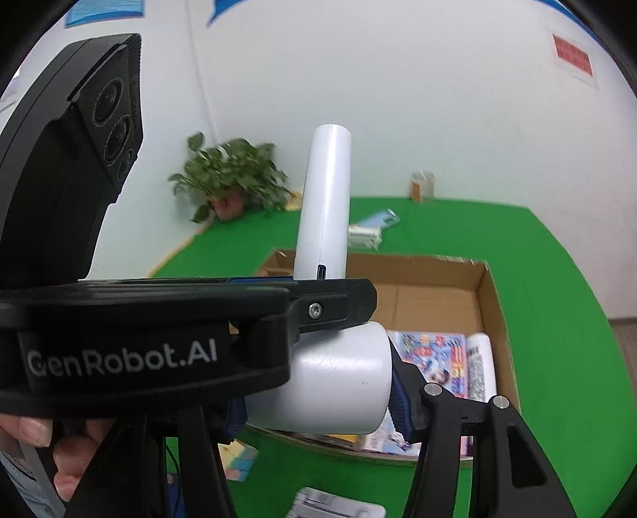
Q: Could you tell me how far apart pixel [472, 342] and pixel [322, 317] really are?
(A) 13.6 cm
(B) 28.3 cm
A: B
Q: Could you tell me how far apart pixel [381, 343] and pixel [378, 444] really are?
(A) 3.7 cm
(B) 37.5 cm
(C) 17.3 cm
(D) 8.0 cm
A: C
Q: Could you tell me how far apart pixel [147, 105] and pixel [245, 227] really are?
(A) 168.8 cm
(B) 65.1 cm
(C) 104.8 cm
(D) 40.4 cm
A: B
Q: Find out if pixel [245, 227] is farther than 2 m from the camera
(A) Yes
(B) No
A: B
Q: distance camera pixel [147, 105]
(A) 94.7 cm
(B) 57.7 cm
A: B
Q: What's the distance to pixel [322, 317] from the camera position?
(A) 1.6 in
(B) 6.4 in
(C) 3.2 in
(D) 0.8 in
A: C
